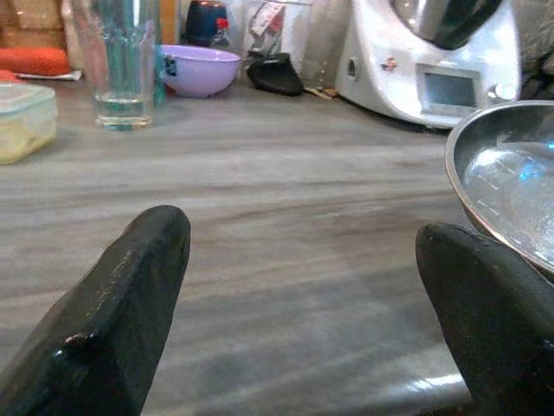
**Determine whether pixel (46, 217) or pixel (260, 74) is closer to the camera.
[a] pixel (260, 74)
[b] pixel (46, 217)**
b

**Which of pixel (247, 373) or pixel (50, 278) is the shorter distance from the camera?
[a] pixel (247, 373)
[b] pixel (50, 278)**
a

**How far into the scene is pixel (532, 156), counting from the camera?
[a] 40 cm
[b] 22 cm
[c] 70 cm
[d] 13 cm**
b

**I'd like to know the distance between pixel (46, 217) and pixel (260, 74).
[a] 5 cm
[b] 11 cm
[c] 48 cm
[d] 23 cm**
c

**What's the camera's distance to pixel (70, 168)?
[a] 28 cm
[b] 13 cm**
a

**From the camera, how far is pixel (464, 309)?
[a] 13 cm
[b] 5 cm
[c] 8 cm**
c

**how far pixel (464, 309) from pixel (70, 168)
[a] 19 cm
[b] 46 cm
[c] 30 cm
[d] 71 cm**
c

